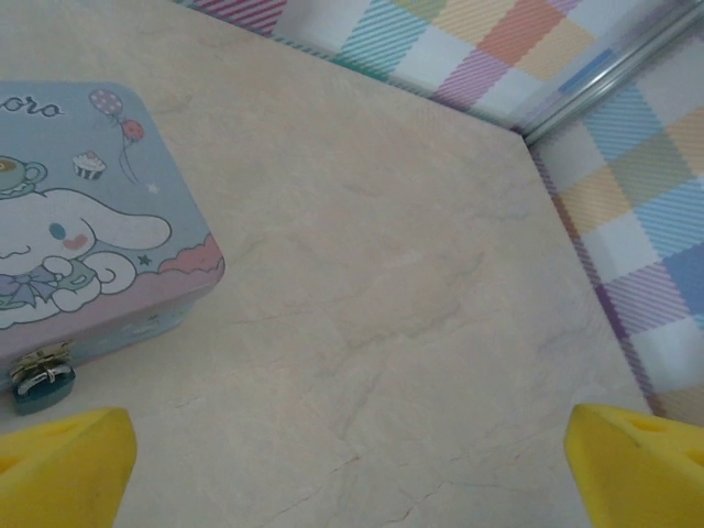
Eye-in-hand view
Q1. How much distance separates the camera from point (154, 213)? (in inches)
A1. 8.4 in

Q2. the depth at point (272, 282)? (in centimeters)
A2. 32.7 cm

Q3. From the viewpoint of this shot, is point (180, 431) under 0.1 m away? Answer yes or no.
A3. no

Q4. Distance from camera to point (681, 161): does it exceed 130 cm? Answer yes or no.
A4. no

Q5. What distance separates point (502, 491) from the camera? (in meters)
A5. 0.360 m

